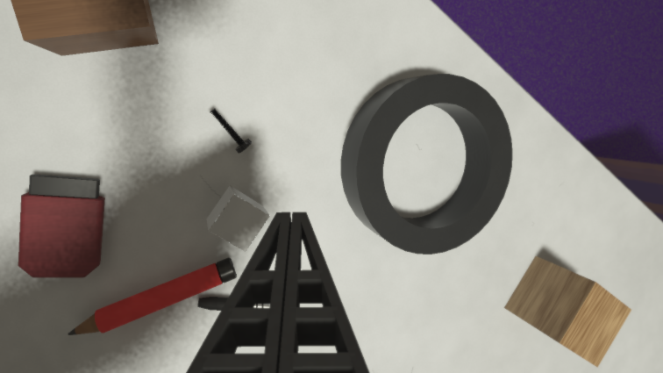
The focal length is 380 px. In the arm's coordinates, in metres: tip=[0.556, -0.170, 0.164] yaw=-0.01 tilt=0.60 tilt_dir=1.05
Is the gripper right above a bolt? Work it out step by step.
Bolt: at (232, 132)
Going straight down, the gripper lands at: (250, 173)
Offset right in the picture ~ -0.009 m
Offset up in the picture ~ 0.024 m
Picture right, in the arm's axes = (cos(yaw), sin(yaw)) = (cos(-0.01), sin(-0.01)) = (1.000, -0.010)
Picture up, in the arm's axes = (-sin(yaw), cos(yaw)) = (0.010, 1.000)
Move = offset right * picture right + offset up * picture up = -0.009 * (1.000, -0.010) + 0.024 * (0.010, 1.000) = (-0.009, 0.024) m
Goal = tip + move = (0.556, -0.170) + (-0.009, 0.024) = (0.547, -0.146) m
Distance to move = sqrt((-0.009)**2 + 0.024**2) = 0.026 m
Lined up (within 0.02 m)? 0.026 >= 0.02, so no
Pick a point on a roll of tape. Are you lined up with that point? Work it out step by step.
Roll of tape: at (476, 176)
Going straight down, the gripper lands at: (250, 173)
Offset right in the picture ~ 0.146 m
Offset up in the picture ~ -0.010 m
Picture right, in the arm's axes = (cos(yaw), sin(yaw)) = (cos(-0.01), sin(-0.01)) = (1.000, -0.010)
Picture up, in the arm's axes = (-sin(yaw), cos(yaw)) = (0.010, 1.000)
Move = offset right * picture right + offset up * picture up = 0.146 * (1.000, -0.010) + (-0.010) * (0.010, 1.000) = (0.146, -0.011) m
Goal = tip + move = (0.556, -0.170) + (0.146, -0.011) = (0.702, -0.181) m
Distance to move = sqrt(0.146**2 + (-0.011)**2) = 0.146 m
Lined up (within 0.02 m)? 0.146 >= 0.02, so no
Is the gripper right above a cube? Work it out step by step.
Cube: at (237, 218)
Going straight down, the gripper lands at: (250, 173)
Offset right in the picture ~ -0.011 m
Offset up in the picture ~ -0.019 m
Picture right, in the arm's axes = (cos(yaw), sin(yaw)) = (cos(-0.01), sin(-0.01)) = (1.000, -0.010)
Picture up, in the arm's axes = (-sin(yaw), cos(yaw)) = (0.010, 1.000)
Move = offset right * picture right + offset up * picture up = -0.011 * (1.000, -0.010) + (-0.019) * (0.010, 1.000) = (-0.011, -0.019) m
Goal = tip + move = (0.556, -0.170) + (-0.011, -0.019) = (0.545, -0.189) m
Distance to move = sqrt((-0.011)**2 + (-0.019)**2) = 0.022 m
Lined up (within 0.02 m)? 0.022 >= 0.02, so no
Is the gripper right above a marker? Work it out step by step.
Marker: at (157, 297)
Going straight down, the gripper lands at: (250, 173)
Offset right in the picture ~ -0.053 m
Offset up in the picture ~ -0.061 m
Picture right, in the arm's axes = (cos(yaw), sin(yaw)) = (cos(-0.01), sin(-0.01)) = (1.000, -0.010)
Picture up, in the arm's axes = (-sin(yaw), cos(yaw)) = (0.010, 1.000)
Move = offset right * picture right + offset up * picture up = -0.053 * (1.000, -0.010) + (-0.061) * (0.010, 1.000) = (-0.054, -0.060) m
Goal = tip + move = (0.556, -0.170) + (-0.054, -0.060) = (0.502, -0.230) m
Distance to move = sqrt((-0.054)**2 + (-0.060)**2) = 0.081 m
Lined up (within 0.02 m)? 0.081 >= 0.02, so no
